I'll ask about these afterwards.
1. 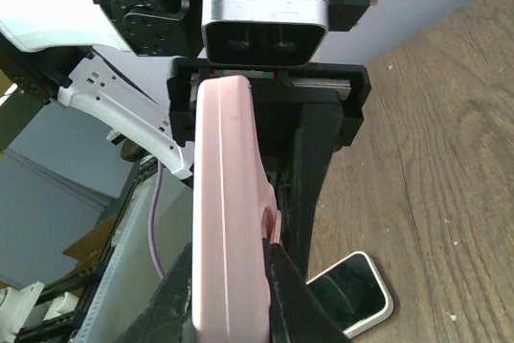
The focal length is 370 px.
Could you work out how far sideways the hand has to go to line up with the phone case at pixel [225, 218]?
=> 3 millimeters to the left.
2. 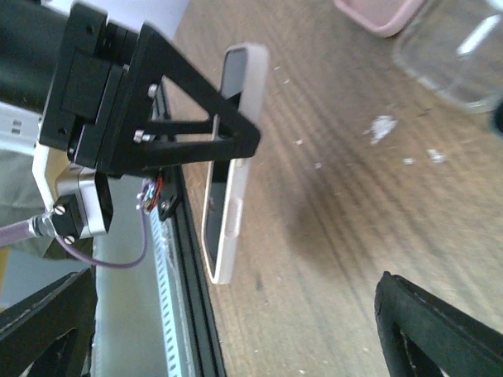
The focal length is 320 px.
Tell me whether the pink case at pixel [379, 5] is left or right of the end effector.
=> Right, as far as I can tell.
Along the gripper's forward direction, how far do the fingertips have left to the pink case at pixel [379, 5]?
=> I'd say 198 millimeters.
